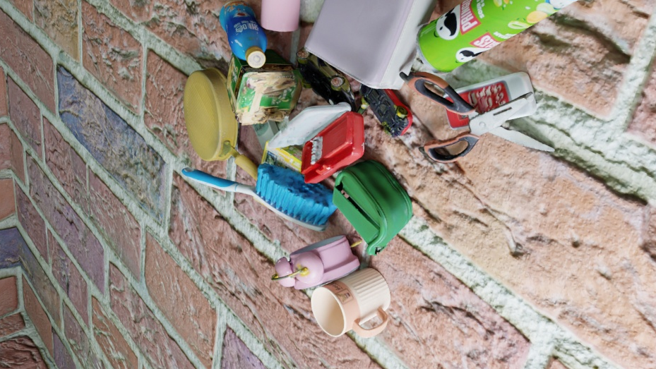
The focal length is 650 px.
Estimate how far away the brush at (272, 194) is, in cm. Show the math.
Edges: (182, 169), (324, 228)
Real span parallel to the image plane ≈ 27.8 cm
Span in the image = √((324 - 182)² + (228 - 169)²) = 154 px
Distance from the camera = focal length × real span / span in the image = 650 × 27.8 / 154 = 117.3 cm
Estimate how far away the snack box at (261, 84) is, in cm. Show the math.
Edges: (266, 50), (266, 122)
Real span parallel to the image plane ≈ 12.9 cm
Span in the image = 122 - 50 = 72 px
Distance from the camera = focal length × real span / span in the image = 650 × 12.9 / 72 = 116.5 cm
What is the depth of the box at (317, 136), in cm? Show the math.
Edges: (300, 172), (362, 116)
Real span parallel to the image plane ≈ 13.4 cm
Span in the image = √((362 - 300)² + (172 - 116)²) = 84 px
Distance from the camera = focal length × real span / span in the image = 650 × 13.4 / 84 = 103.7 cm
